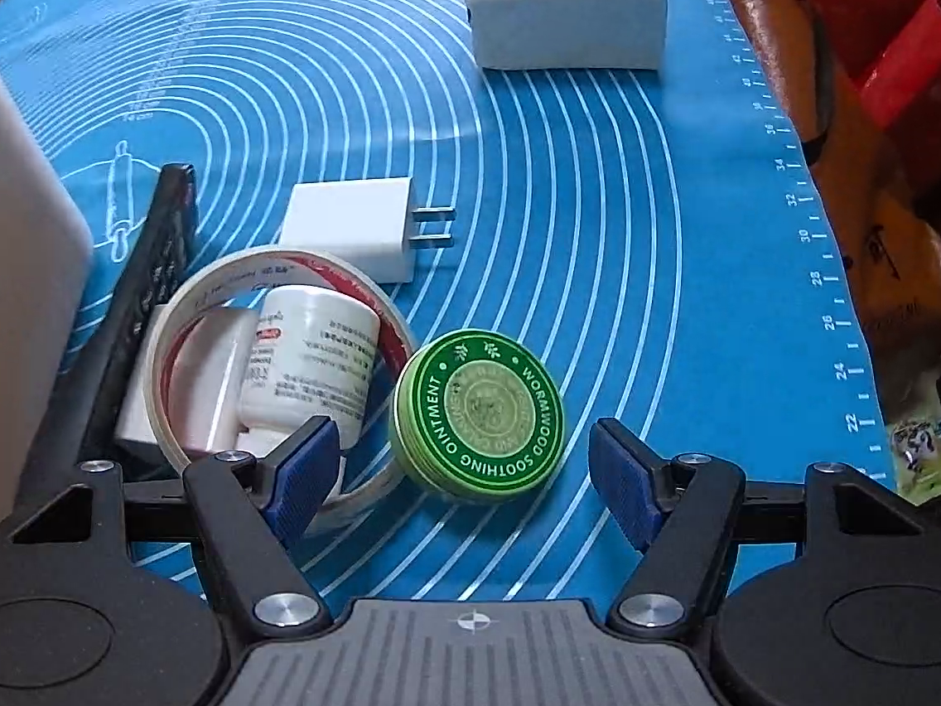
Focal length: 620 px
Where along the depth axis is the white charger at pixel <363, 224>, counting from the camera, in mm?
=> 219 millimeters.
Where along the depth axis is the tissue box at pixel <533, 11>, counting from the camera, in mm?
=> 265 millimeters.
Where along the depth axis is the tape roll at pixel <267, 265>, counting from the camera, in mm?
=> 189 millimeters.
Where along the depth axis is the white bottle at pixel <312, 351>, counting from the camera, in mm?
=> 173 millimeters.
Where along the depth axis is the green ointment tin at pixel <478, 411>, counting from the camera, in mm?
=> 171 millimeters.
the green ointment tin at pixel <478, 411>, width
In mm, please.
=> 51 millimeters.
